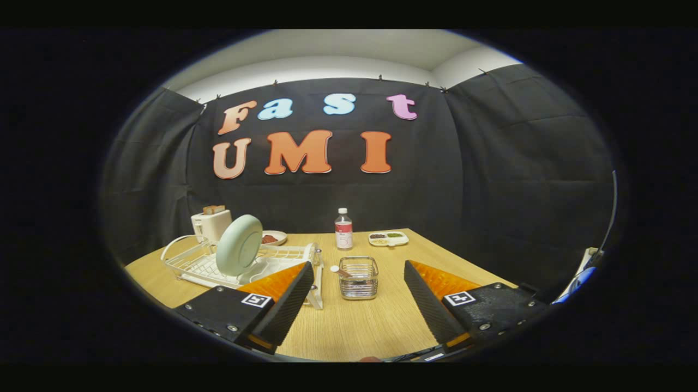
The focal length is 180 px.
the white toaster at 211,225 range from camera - 56.0 centimeters
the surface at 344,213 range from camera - 61.8 centimeters
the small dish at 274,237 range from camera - 73.9 centimeters
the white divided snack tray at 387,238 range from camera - 70.8 centimeters
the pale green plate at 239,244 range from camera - 30.8 centimeters
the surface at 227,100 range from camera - 76.8 centimeters
